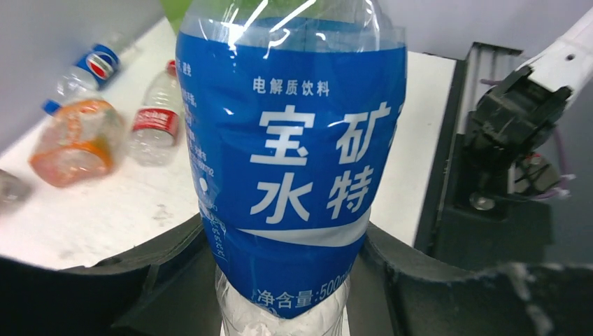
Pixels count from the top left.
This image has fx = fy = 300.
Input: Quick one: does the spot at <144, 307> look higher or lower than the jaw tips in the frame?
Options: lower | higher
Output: lower
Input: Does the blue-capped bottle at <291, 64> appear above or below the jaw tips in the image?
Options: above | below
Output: above
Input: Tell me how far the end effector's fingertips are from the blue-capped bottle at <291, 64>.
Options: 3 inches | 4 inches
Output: 4 inches
